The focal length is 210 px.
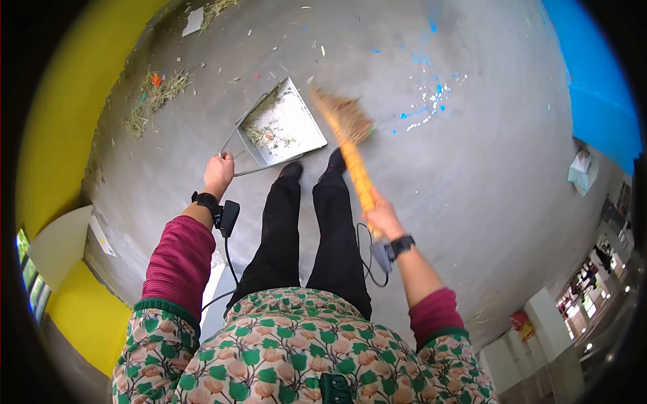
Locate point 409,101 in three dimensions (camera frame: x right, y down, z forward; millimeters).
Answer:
(364, -487, 833)

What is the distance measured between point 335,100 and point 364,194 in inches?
18.81

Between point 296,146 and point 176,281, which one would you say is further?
point 296,146

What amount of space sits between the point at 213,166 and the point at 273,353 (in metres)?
0.383

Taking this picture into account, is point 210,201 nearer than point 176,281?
No

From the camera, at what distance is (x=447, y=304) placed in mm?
289

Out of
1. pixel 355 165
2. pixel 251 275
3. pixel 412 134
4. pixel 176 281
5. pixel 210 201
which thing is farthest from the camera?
pixel 412 134

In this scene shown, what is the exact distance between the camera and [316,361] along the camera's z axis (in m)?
0.155

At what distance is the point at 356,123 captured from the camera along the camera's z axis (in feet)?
2.503

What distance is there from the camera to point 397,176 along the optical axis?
1028mm

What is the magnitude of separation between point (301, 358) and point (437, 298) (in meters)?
0.265

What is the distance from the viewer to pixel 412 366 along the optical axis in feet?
0.533

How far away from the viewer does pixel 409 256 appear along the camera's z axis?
0.376 meters

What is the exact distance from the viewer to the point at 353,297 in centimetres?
45.2

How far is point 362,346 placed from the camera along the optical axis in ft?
0.585

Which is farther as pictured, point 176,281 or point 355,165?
point 355,165

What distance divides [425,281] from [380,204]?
0.703ft

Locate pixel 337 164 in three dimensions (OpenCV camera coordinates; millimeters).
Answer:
(26, -187, 932)

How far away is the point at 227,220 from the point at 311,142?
0.652m

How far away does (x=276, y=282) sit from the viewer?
0.429 metres

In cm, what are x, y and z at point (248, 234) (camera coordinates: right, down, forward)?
(-50.7, 17.6, 119.6)

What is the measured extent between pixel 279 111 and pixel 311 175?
349mm

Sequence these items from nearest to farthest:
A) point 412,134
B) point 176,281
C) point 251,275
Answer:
1. point 176,281
2. point 251,275
3. point 412,134
